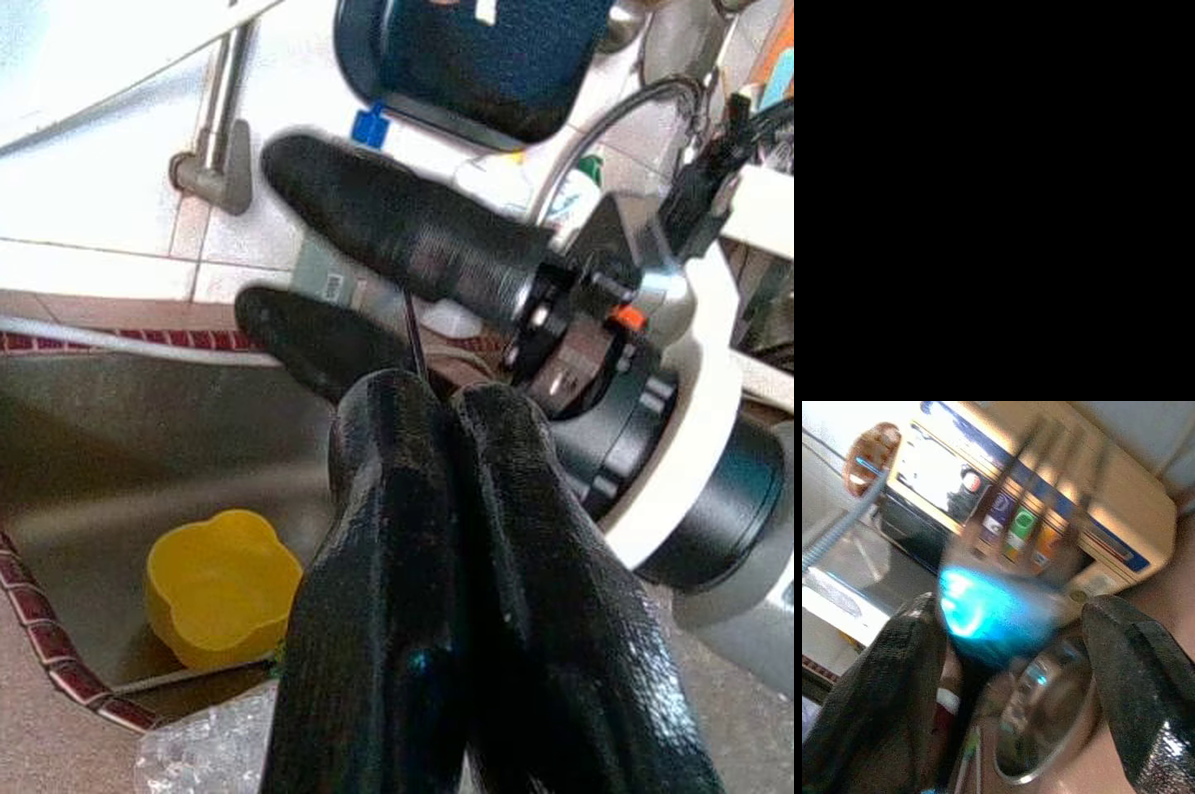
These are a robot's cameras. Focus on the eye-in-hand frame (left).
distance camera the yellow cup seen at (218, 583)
44 cm.

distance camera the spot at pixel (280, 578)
47 cm.

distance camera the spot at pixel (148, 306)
54 cm.

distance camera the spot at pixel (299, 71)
56 cm.

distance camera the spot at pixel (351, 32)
56 cm.

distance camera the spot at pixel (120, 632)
42 cm.

